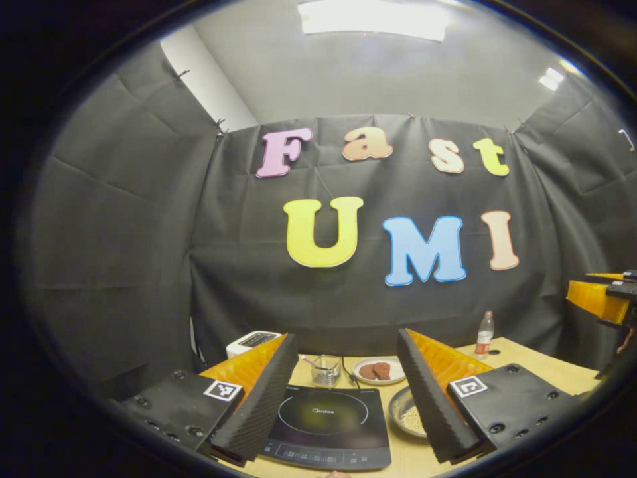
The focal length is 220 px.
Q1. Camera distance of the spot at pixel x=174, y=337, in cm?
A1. roughly 67.9 centimetres

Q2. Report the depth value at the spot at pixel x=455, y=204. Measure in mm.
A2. roughly 874 millimetres

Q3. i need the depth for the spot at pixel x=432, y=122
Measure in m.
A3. roughly 0.985 metres

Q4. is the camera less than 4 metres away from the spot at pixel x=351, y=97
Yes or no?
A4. yes

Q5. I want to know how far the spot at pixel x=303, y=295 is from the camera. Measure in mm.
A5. roughly 881 millimetres

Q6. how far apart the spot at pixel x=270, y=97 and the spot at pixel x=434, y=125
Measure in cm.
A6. roughly 228.7 centimetres

